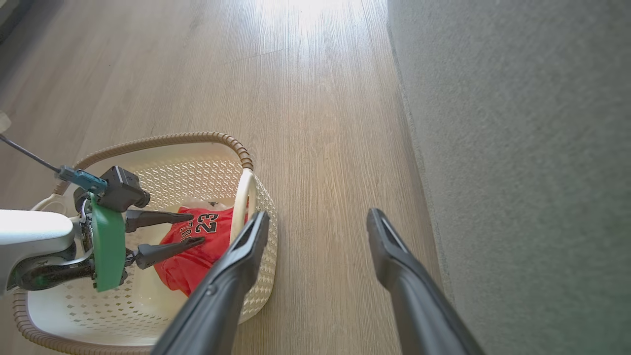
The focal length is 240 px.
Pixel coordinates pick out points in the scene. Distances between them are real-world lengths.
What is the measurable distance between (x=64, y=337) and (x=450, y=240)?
0.437 meters

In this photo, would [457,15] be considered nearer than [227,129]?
Yes

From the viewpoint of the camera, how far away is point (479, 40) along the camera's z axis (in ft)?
0.430

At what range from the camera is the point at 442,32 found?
176 mm

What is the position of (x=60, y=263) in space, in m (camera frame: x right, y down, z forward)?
(-0.218, 0.074, 0.202)

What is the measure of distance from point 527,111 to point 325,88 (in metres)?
0.406

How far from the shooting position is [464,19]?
5.69 inches

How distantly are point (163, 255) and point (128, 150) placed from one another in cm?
14.0

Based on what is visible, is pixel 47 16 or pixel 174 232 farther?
pixel 47 16

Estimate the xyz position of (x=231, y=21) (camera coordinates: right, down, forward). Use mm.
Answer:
(-223, -421, 650)

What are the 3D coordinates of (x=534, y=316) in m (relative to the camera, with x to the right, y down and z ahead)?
(0.097, 0.061, 0.104)

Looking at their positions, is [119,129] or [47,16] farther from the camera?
[47,16]

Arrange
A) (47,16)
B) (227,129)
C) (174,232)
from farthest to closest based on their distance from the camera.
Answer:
1. (47,16)
2. (227,129)
3. (174,232)

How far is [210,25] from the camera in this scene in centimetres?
66.8

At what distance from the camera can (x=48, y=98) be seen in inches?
29.57

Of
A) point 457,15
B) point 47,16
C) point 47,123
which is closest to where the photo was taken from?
point 457,15

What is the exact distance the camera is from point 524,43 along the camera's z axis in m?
0.100

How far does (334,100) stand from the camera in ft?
1.503

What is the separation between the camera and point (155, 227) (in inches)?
15.88

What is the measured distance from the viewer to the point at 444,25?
172 millimetres

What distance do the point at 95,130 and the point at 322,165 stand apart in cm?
61.2

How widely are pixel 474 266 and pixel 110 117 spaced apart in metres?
0.803

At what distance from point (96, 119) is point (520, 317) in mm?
874
